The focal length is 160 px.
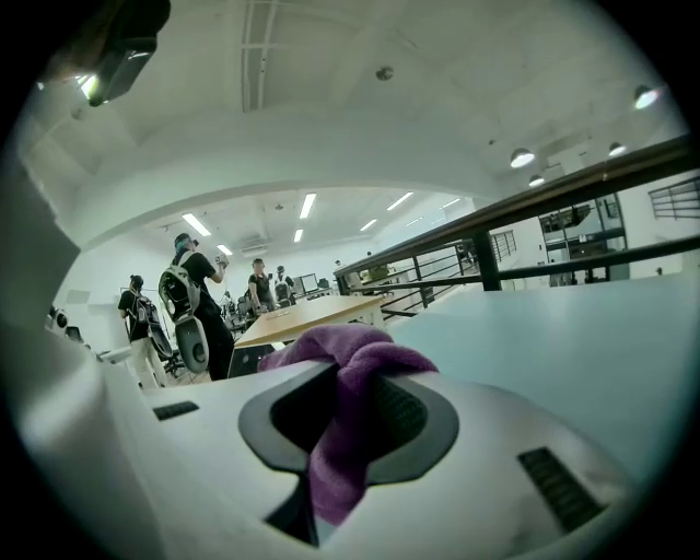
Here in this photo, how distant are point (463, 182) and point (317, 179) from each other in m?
3.481

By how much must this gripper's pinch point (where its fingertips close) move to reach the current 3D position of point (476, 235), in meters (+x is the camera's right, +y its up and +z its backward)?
(0.467, 0.199, -0.403)

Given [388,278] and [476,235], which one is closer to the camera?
[476,235]

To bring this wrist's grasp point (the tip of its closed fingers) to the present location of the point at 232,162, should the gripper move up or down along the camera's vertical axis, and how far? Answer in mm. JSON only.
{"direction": "up", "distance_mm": 1372}

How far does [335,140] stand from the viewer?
1954 millimetres

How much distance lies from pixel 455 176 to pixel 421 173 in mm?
1159

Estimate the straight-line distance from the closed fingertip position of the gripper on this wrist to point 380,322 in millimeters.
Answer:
908

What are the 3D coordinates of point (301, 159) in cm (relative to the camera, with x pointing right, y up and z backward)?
(-62.3, 147.4, -178.2)

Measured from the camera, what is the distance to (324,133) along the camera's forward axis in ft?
6.194

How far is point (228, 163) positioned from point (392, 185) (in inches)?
94.30

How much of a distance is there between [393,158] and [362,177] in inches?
30.64

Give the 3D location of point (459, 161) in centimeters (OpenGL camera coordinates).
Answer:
(247.2, 259.1, -287.3)

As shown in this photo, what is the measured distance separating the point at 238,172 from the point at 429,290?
10.583 feet

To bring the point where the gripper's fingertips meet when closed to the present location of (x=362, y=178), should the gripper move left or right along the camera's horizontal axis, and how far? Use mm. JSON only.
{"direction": "right", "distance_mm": 177}

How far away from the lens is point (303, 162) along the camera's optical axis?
70.72 inches

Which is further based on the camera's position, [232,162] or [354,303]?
[232,162]

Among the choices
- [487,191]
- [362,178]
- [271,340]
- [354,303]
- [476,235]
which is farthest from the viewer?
[487,191]

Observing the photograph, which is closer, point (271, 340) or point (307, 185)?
point (271, 340)

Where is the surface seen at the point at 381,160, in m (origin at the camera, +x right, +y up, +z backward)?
(0.479, 1.814, -2.255)

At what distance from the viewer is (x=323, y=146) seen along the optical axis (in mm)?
1893

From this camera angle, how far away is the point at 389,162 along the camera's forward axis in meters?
2.322

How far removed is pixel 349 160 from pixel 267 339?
2.398 m

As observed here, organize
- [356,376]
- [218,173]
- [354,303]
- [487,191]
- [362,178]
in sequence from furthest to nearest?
1. [487,191]
2. [362,178]
3. [218,173]
4. [354,303]
5. [356,376]

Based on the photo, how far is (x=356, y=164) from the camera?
2.099 metres

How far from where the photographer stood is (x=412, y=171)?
251.7 cm

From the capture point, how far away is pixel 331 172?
196.0cm

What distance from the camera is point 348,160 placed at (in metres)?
2.048
